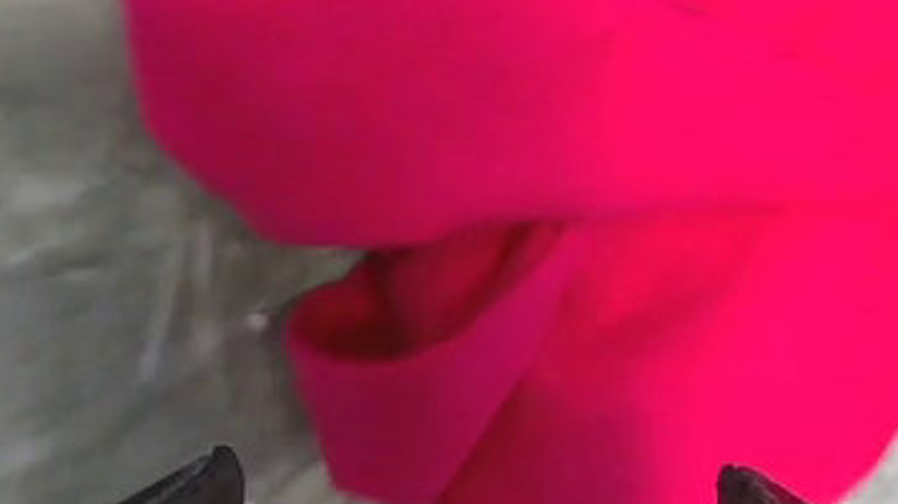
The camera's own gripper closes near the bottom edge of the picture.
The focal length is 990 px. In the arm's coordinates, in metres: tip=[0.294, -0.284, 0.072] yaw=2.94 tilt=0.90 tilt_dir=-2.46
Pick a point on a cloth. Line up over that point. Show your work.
Cloth: pixel (693, 171)
Going straight down, the gripper lands at: (395, 447)
Offset right in the picture ~ 0.062 m
Offset up in the picture ~ 0.045 m
Picture right, in the arm's axes = (cos(yaw), sin(yaw)) = (cos(2.94), sin(2.94)) = (-0.980, 0.200)
Picture up, in the arm's axes = (-sin(yaw), cos(yaw)) = (-0.200, -0.980)
Move = offset right * picture right + offset up * picture up = 0.062 * (-0.980, 0.200) + 0.045 * (-0.200, -0.980) = (-0.070, -0.032) m
New position = tip + move = (0.294, -0.284) + (-0.070, -0.032) = (0.224, -0.316) m
Distance to move = sqrt((-0.070)**2 + (-0.032)**2) = 0.077 m
Already lined up (within 0.02 m)? 0.077 >= 0.02, so no
